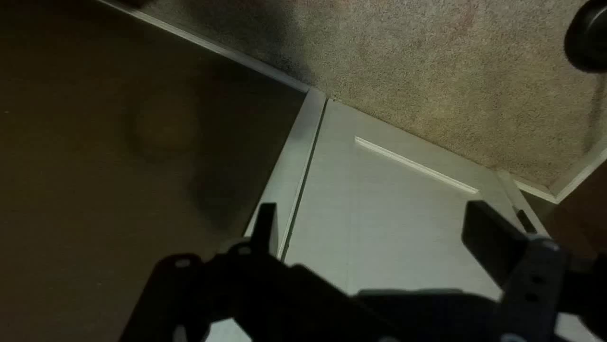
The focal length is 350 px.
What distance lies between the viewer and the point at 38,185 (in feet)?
1.546

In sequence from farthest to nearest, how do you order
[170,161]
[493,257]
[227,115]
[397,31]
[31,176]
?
[397,31] > [227,115] > [170,161] > [31,176] > [493,257]

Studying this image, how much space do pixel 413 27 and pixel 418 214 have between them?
20.52 inches

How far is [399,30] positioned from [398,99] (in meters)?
0.200

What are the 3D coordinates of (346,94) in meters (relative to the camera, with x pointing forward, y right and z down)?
(1.081, 0.126, -0.244)

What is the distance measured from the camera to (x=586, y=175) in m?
1.051

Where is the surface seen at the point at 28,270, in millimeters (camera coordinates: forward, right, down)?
(384, -305, 108)

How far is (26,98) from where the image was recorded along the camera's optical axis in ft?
1.947

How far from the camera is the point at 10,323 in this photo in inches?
13.42

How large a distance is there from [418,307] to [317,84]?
3.405 ft

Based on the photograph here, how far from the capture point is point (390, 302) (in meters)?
0.094

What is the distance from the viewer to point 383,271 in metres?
0.598

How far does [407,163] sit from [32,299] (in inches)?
32.70

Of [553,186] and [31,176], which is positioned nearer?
[31,176]

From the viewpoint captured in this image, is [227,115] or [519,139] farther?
[519,139]

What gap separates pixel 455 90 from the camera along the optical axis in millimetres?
1020

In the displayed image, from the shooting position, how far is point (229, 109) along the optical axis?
32.29 inches

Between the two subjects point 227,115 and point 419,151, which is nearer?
point 227,115

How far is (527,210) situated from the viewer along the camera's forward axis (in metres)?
0.939

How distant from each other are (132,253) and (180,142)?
26.6 centimetres

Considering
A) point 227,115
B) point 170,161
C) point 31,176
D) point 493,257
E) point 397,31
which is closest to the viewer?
point 493,257

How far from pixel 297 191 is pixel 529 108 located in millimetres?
784

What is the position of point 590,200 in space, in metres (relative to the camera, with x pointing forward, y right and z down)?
(1.014, 0.827, 0.080)
